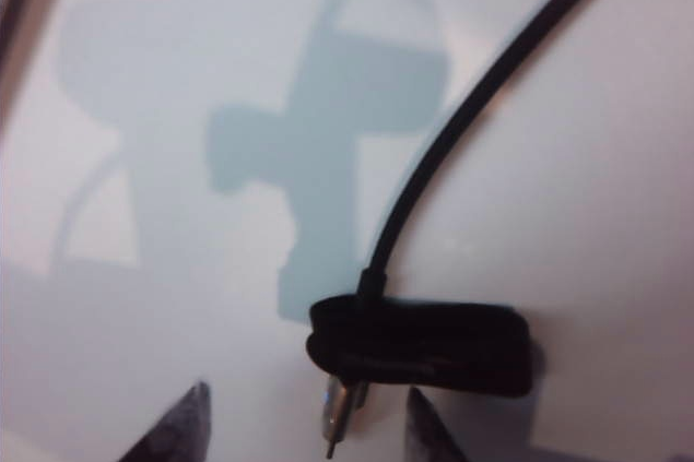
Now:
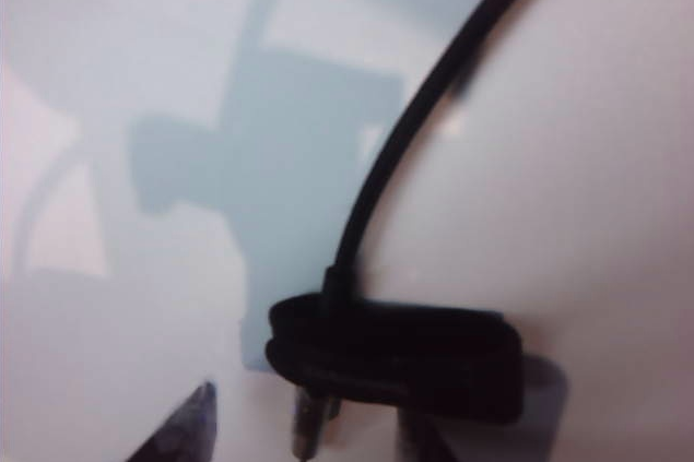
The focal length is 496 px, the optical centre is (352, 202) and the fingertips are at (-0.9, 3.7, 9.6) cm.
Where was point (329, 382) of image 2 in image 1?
[363, 368]
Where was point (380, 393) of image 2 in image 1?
[408, 375]
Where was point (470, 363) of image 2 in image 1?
[483, 346]
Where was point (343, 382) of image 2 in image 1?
[376, 366]
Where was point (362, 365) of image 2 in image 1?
[390, 352]
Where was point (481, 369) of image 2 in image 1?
[492, 351]
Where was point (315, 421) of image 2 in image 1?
[345, 408]
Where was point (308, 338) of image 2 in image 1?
[344, 328]
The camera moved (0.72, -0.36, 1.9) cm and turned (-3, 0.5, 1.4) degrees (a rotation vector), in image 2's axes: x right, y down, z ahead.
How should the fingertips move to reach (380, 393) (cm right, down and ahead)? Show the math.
Match in image 1: (408, 375)
Lens distortion: small
Without the rotation = (408, 375) rotated by (3, -0.5, -1.4) degrees = (407, 345)
Parallax in y = 345 − 393 = -48 px
Pixels from centre = 345 − 202 = 143 px
Depth = (focal length × move down − pixels from centre × move ahead) ÷ parallax = (496 × (-0.36) − 143 × 1.9) ÷ (-48) = (-178.56 − 271.7) ÷ (-48) = -450.26 ÷ (-48) = 9.4 cm
Right of the camera = (x − centre x) × depth ÷ focal length = (380 − 352) × 9.4 ÷ 496 = 0.5 cm
Down from the camera = (y − centre y) × depth ÷ focal length = (393 − 202) × 9.4 ÷ 496 = 3.6 cm
From the fingertips = (right, down, depth) − fingertips = (0.5, 3.6, 9.4) − (-0.9, 3.7, 9.6) = (1.4, -0.1, -0.2) cm
Would closing now pinch that exact spot? yes
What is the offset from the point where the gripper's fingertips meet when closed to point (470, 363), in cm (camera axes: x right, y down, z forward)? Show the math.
Match in image 1: (483, 346)
Lens distortion: small
Without the rotation = (483, 346) rotated by (3, -0.5, -1.4) degrees = (480, 315)
Parallax in y = 315 − 363 = -48 px
Pixels from centre = 315 − 202 = 113 px
Depth = (focal length × move down − pixels from centre × move ahead) ÷ parallax = (496 × (-0.36) − 113 × 1.9) ÷ (-48) = (-178.56 − 214.7) ÷ (-48) = -393.26 ÷ (-48) = 8.2 cm
Right of the camera = (x − centre x) × depth ÷ focal length = (470 − 352) × 8.2 ÷ 496 = 2.0 cm
Down from the camera = (y − centre y) × depth ÷ focal length = (363 − 202) × 8.2 ÷ 496 = 2.7 cm
From the fingertips = (right, down, depth) − fingertips = (2.0, 2.7, 8.2) − (-0.9, 3.7, 9.6) = (2.9, -1.0, -1.4) cm
Would closing now pinch that exact spot? maybe
